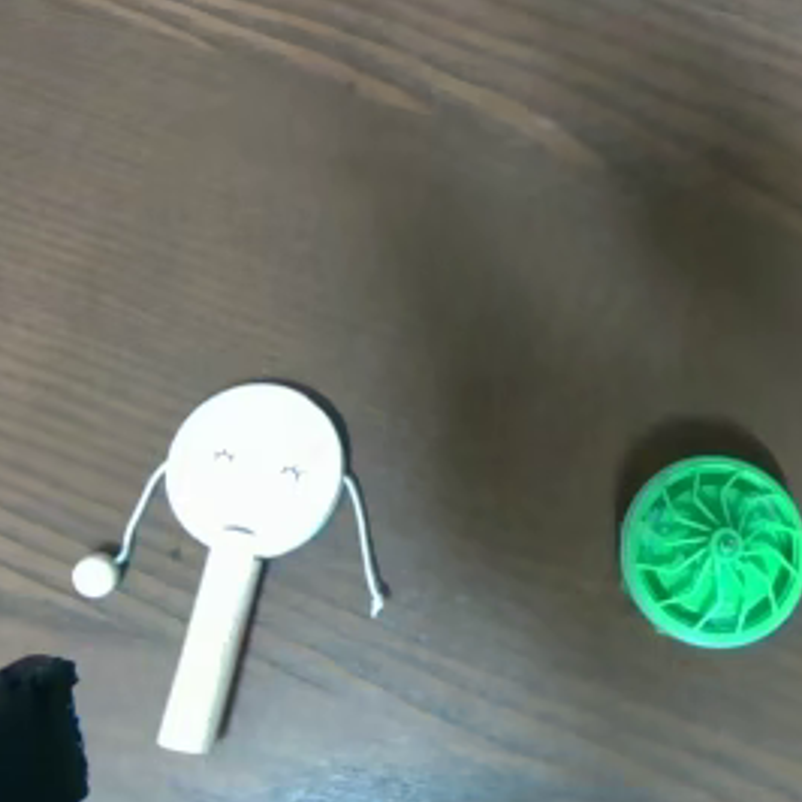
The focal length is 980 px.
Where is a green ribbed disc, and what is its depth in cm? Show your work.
Location: (713, 526)
Opposite edges: (714, 456), (714, 646)
Size in pixels = 646 - 456 = 190 px
Physical size: about 5.1 cm
Distance from the camera = focal length * physical size / size in pixels = 980 * 5.1 / 190 = 26.3 cm
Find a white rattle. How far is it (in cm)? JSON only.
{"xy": [257, 474], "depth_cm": 28.2}
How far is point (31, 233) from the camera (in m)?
0.31
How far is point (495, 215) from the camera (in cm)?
31.6
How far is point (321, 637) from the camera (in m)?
0.28
